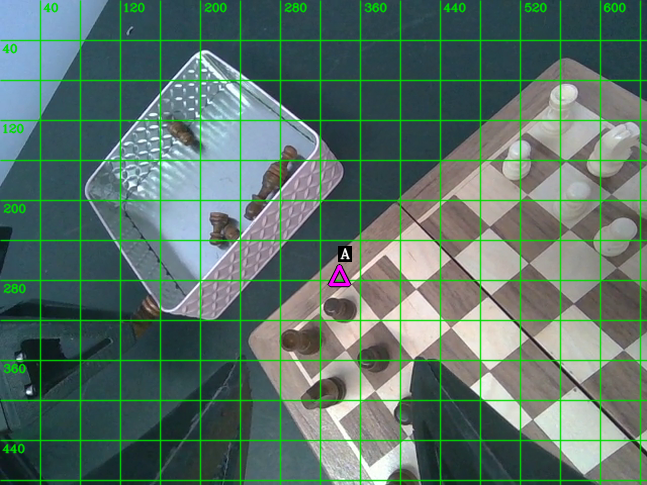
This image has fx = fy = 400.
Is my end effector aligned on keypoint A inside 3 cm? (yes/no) no
